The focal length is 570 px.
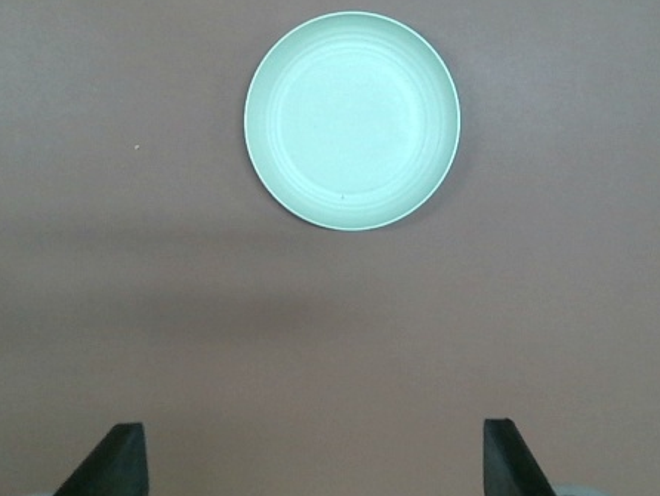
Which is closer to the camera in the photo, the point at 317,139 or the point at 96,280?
the point at 317,139

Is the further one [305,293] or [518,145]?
[305,293]

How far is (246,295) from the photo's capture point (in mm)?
654

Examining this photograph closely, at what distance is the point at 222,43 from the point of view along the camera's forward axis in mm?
605

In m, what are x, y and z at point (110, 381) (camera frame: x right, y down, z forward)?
(-0.255, 0.155, 0.683)

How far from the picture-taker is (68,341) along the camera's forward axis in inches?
26.64

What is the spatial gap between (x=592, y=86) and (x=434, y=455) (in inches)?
17.75

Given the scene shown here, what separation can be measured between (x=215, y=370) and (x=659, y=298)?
0.509 metres

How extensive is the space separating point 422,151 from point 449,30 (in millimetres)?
130

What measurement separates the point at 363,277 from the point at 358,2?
296mm

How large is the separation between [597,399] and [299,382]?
13.49 inches

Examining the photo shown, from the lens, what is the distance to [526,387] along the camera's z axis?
0.654 meters

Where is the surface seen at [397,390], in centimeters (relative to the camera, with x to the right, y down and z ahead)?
(7.8, 16.3, 66.4)

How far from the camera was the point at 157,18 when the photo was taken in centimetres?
60.4

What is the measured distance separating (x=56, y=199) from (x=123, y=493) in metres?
0.580

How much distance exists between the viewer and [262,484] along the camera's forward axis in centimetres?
69.5

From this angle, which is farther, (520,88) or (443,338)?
(443,338)

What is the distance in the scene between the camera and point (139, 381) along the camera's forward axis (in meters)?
0.680

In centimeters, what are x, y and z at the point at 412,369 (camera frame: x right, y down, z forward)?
(9.5, 13.8, 65.8)

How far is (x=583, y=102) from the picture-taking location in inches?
23.32

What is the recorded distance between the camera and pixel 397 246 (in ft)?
2.079
